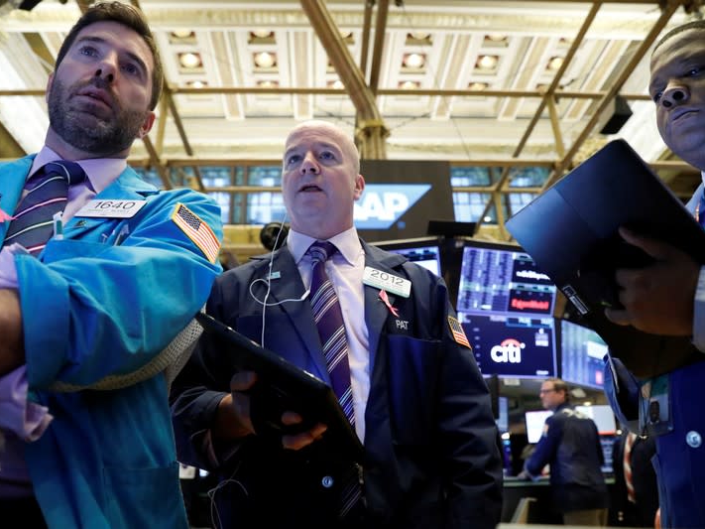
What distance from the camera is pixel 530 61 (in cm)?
1030

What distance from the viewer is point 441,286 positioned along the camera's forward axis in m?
2.05

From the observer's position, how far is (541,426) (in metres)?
6.22

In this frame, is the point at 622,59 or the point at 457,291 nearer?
the point at 457,291

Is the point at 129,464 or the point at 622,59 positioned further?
the point at 622,59

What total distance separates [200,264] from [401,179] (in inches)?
151

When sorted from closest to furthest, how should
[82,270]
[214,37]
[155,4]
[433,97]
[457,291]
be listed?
[82,270]
[457,291]
[155,4]
[214,37]
[433,97]

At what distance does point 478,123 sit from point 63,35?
299 inches

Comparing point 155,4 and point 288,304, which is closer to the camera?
point 288,304

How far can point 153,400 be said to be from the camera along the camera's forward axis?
4.27 feet

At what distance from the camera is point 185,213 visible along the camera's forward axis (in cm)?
138

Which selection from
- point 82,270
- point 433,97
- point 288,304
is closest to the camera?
point 82,270

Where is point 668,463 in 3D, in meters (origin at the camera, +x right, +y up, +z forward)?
(0.71, -0.45, 1.36)

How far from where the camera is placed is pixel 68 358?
100 centimetres

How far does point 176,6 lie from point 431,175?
496 centimetres

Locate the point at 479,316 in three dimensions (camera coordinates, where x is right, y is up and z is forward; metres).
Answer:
(0.93, -0.38, 4.45)

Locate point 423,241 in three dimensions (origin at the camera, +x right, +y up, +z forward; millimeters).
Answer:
(459, 146, 3901)

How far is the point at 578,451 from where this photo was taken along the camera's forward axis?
5238mm

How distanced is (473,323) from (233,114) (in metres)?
8.90

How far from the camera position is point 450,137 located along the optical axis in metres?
12.3

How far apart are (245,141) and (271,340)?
10.9m

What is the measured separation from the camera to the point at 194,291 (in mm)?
1230

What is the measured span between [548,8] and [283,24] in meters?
3.57
